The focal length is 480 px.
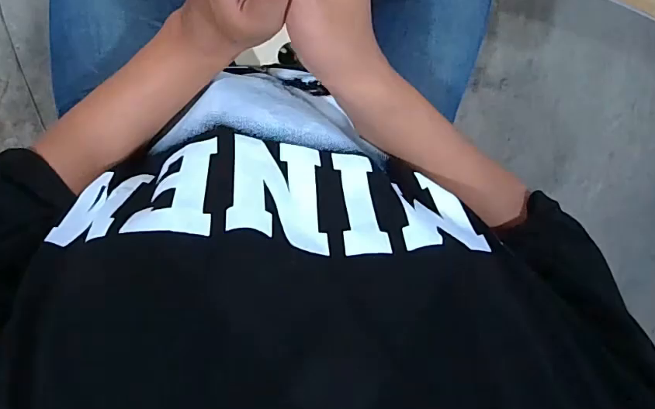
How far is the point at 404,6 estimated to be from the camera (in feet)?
1.788

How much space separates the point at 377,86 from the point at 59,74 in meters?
0.370

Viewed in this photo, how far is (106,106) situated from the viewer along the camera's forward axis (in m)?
0.314

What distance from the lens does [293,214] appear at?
26.5 centimetres

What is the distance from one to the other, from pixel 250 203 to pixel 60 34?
1.209 ft

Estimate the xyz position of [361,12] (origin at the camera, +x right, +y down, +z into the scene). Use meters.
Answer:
(0.023, -0.117, 0.279)

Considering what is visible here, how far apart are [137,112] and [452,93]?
0.421 metres

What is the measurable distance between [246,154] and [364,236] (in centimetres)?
8.5

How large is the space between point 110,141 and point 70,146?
0.035m

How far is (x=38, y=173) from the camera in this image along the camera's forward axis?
0.304 metres

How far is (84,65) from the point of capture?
1.425ft

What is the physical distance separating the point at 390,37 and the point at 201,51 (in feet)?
0.974

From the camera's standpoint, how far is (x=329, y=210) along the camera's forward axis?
0.279 m

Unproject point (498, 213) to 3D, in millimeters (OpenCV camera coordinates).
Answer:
(143, 13, 383)

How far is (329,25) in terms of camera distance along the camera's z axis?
0.868 feet

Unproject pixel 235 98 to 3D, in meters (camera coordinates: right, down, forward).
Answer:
(-0.065, -0.075, 0.326)

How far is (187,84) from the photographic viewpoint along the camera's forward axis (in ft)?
1.053

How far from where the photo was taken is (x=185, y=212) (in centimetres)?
24.2
